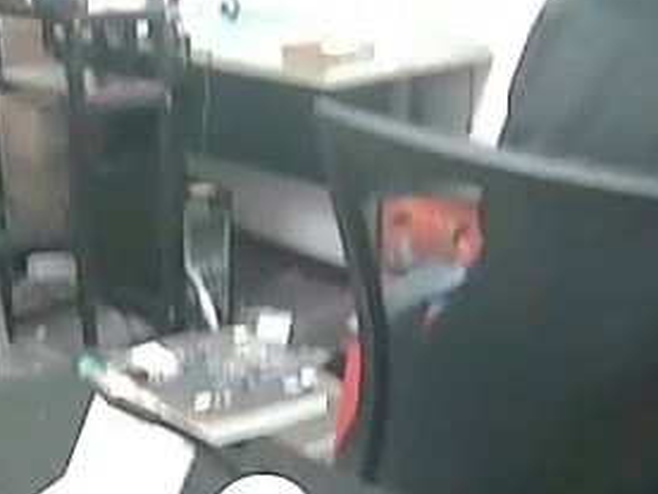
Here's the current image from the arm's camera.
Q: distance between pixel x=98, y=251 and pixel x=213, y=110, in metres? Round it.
0.5 metres.
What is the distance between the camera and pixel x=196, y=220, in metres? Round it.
2.7 metres.
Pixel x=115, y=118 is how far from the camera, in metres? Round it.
2.5 metres.
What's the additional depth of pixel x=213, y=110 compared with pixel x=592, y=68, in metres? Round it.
1.8 metres.
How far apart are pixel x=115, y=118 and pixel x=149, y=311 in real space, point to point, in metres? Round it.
0.5 metres.
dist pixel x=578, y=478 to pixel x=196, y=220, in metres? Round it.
1.9 metres.
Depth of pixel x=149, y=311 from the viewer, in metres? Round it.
2.6 metres.
